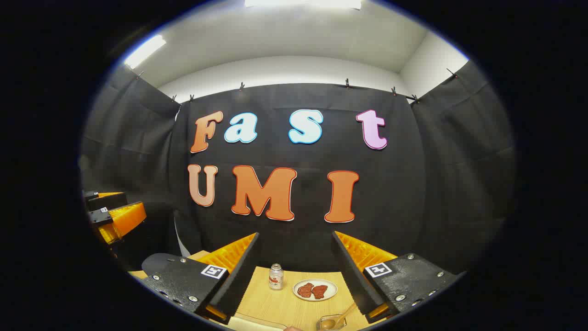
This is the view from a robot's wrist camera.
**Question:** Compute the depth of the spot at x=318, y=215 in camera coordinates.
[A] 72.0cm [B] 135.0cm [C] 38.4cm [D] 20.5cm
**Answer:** [A] 72.0cm

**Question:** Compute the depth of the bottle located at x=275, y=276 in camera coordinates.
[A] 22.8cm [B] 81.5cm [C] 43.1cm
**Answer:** [C] 43.1cm

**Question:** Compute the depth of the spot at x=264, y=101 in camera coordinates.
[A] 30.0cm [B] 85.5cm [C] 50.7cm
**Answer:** [B] 85.5cm

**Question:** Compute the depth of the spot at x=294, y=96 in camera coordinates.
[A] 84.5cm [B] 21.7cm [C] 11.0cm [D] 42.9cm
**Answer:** [A] 84.5cm

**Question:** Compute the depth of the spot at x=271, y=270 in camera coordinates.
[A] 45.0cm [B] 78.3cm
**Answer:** [A] 45.0cm

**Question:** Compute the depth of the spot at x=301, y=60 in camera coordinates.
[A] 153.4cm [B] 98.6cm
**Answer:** [B] 98.6cm

